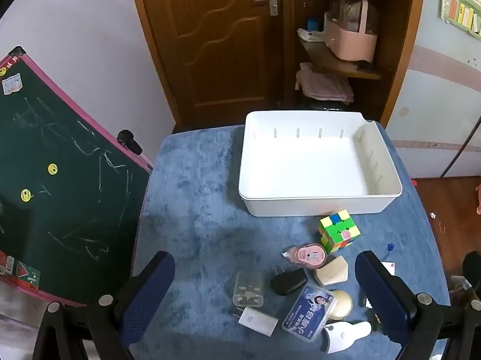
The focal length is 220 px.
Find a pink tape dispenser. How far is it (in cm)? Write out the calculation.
Position in the image: (308, 256)
Edges: (303, 244), (307, 267)
Apparent size = sqrt((307 - 303)^2 + (267 - 244)^2) = 23 px
True size: about 4.2 cm
Distance = focal length * true size / apparent size = 220 * 4.2 / 23 = 40.2 cm
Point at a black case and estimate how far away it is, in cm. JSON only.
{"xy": [289, 282], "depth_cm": 34.0}
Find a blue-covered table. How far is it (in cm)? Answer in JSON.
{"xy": [198, 209], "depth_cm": 45.2}
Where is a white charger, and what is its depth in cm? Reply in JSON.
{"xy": [257, 322], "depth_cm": 28.1}
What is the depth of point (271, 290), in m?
0.354
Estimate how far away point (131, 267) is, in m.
0.518
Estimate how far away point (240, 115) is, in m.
1.555
